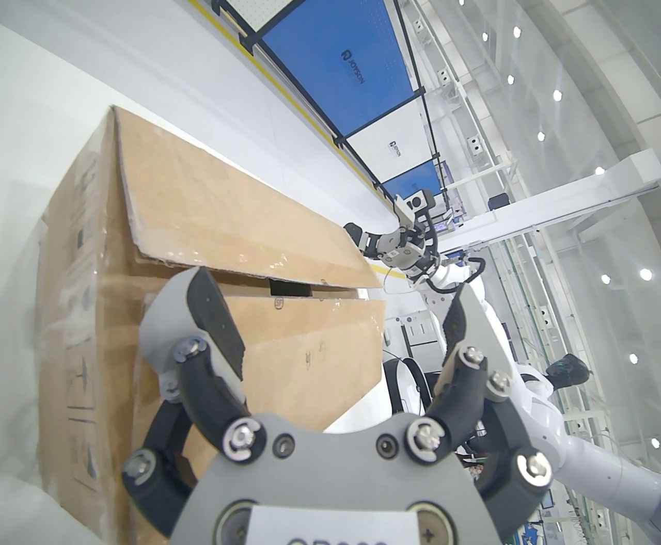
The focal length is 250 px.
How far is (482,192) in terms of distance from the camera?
5514 mm

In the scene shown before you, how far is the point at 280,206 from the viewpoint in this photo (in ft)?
0.814

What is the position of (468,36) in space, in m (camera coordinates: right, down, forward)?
(2.799, -5.085, 4.916)

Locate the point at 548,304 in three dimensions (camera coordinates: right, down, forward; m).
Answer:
(4.737, 0.734, 5.347)

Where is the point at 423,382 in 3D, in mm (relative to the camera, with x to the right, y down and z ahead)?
(708, 910, 2011)

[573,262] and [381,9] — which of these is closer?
[381,9]

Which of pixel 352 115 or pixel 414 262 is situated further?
pixel 352 115

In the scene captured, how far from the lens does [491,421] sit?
0.243 ft

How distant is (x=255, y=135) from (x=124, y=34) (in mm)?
807

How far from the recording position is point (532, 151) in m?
5.184

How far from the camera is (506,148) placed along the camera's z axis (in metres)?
5.356

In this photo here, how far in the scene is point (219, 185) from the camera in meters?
0.176

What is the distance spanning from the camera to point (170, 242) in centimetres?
11.9

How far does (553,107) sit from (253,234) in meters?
6.950

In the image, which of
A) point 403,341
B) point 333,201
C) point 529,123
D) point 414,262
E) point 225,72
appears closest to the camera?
point 414,262

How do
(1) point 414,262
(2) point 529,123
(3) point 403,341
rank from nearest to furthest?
(1) point 414,262, (3) point 403,341, (2) point 529,123

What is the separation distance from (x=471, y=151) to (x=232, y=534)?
6.616 m

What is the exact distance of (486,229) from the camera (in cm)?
526.1

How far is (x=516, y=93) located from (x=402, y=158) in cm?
395.7

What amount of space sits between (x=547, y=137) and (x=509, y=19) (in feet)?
8.018

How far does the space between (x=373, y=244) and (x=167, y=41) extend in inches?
66.60

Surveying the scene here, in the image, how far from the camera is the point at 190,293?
84 millimetres

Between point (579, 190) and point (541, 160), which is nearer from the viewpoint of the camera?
point (579, 190)
